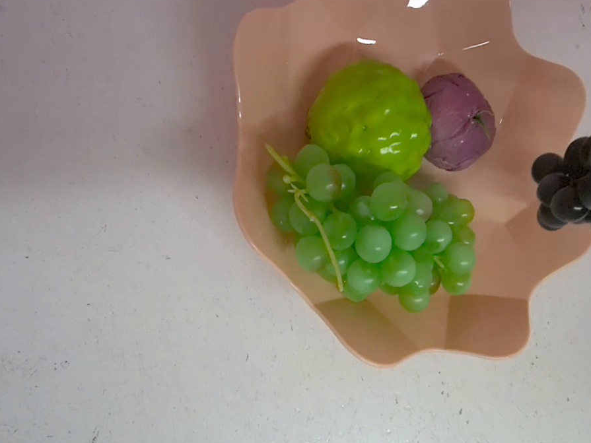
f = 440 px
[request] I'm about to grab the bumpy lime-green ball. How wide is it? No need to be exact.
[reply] Approx. 7 cm
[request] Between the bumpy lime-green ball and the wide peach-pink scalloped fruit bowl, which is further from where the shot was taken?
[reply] The wide peach-pink scalloped fruit bowl
